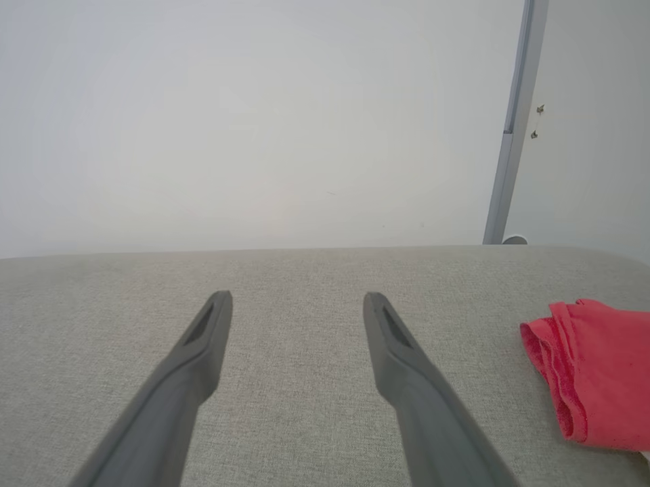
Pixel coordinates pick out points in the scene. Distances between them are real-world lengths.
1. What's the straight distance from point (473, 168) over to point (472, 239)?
0.127 metres
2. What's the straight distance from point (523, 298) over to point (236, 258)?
0.308 metres
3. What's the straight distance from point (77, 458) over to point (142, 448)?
0.216 metres
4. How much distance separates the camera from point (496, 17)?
0.446 metres
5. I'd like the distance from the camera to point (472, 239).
0.603 metres
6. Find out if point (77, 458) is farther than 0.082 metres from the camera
yes
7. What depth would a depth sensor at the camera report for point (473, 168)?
0.543 metres
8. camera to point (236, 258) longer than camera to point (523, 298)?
yes
